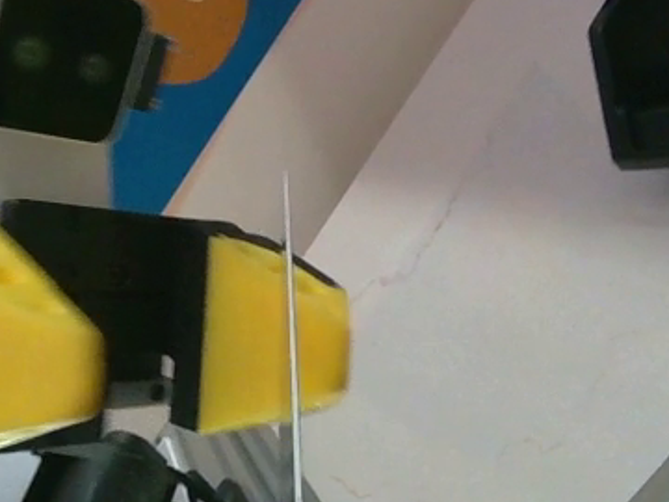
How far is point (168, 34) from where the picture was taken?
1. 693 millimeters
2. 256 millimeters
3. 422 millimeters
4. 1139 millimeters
1. 693 millimeters
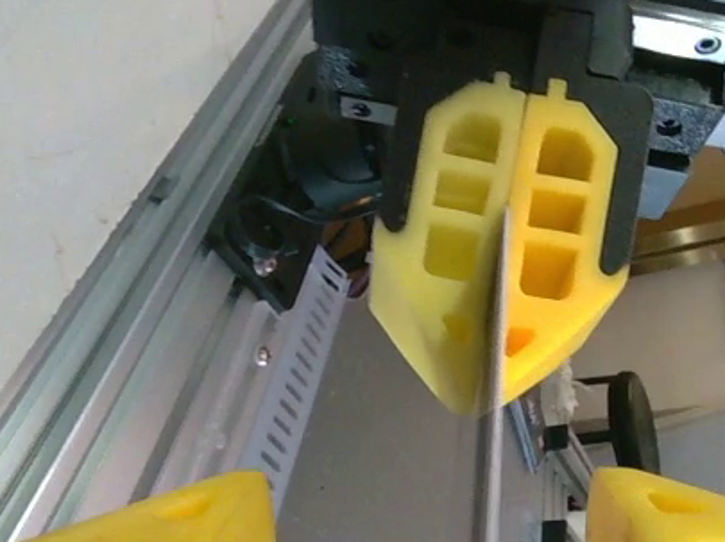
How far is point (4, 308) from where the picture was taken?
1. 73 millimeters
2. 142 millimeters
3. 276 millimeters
3. 276 millimeters
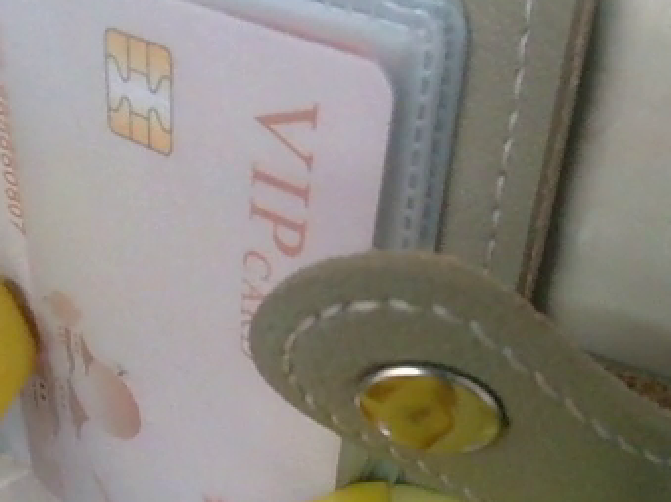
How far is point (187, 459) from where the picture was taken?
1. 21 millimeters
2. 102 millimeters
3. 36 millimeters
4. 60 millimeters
2. 102 millimeters
